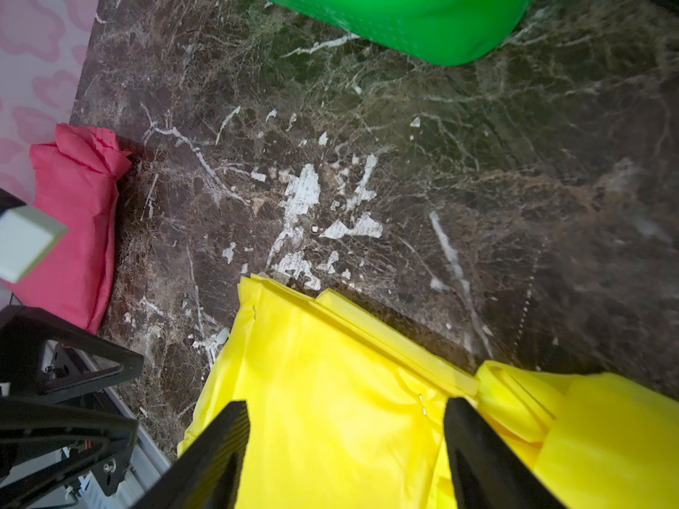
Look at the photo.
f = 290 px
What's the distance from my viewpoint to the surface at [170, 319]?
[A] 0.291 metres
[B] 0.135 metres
[A] 0.291 metres
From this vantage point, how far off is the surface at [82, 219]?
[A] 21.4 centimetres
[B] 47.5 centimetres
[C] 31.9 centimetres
[C] 31.9 centimetres
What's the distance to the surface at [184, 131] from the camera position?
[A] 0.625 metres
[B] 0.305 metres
[B] 0.305 metres
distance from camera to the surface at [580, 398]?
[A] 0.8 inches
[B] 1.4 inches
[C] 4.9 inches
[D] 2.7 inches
[C] 4.9 inches
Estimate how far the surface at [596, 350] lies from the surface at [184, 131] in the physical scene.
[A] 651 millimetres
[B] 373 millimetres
[B] 373 millimetres
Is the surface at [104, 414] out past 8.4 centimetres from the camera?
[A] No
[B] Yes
[B] Yes
